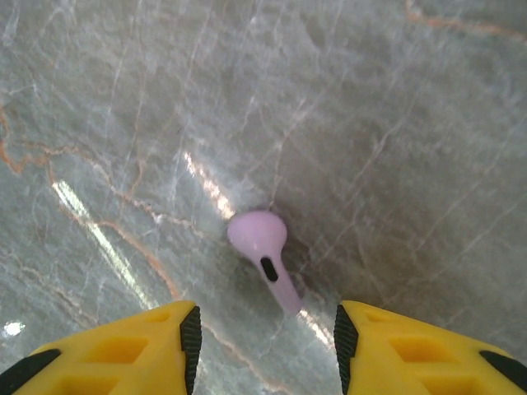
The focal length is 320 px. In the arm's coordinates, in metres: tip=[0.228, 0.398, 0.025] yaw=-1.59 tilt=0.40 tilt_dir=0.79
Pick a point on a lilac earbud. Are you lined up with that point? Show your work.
Lilac earbud: at (257, 234)
Going straight down, the gripper lands at: (274, 303)
Error right in the image ≈ -0.002 m
Error up in the image ≈ 0.024 m
Image right, in the arm's axes = (cos(yaw), sin(yaw)) = (cos(-1.59), sin(-1.59)) = (-0.019, -1.000)
Image up, in the arm's axes = (-sin(yaw), cos(yaw)) = (1.000, -0.019)
Move = error right × image right + error up × image up = -0.002 × (-0.019, -1.000) + 0.024 × (1.000, -0.019) = (0.024, 0.002) m
Goal = tip + move = (0.228, 0.398) + (0.024, 0.002) = (0.252, 0.400) m
Distance to move = √(0.024² + 0.002²) = 0.024 m
Lined up (within 0.02 m)? 0.024 ≥ 0.02, so no
